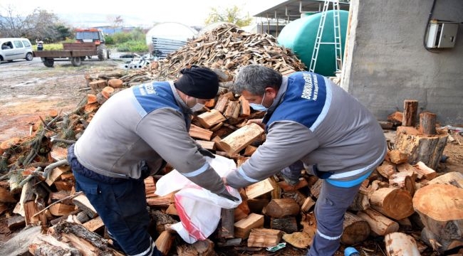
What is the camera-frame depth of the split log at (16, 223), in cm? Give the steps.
Edges: (7, 222), (25, 222)
Physical size parallel to the image plane ≈ 19.0 cm
Size in pixels = 25 - 7 = 18 px
Focal length ≈ 290 px
Depth = focal length · physical size / size in pixels = 290 · 19.0 / 18 = 306.1 cm
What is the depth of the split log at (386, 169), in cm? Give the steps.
Edges: (381, 175), (393, 164)
Physical size parallel to the image plane ≈ 17.6 cm
Size in pixels = √((393 - 381)² + (175 - 164)²) = 16 px
Depth = focal length · physical size / size in pixels = 290 · 17.6 / 16 = 319.0 cm
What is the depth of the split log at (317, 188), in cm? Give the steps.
Edges: (319, 178), (313, 196)
Physical size parallel to the image plane ≈ 19.0 cm
Size in pixels = √((319 - 313)² + (196 - 178)²) = 19 px
Depth = focal length · physical size / size in pixels = 290 · 19.0 / 19 = 290.0 cm
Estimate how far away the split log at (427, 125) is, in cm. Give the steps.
Edges: (427, 111), (427, 135)
Physical size parallel to the image plane ≈ 26.9 cm
Size in pixels = 135 - 111 = 24 px
Depth = focal length · physical size / size in pixels = 290 · 26.9 / 24 = 325.0 cm
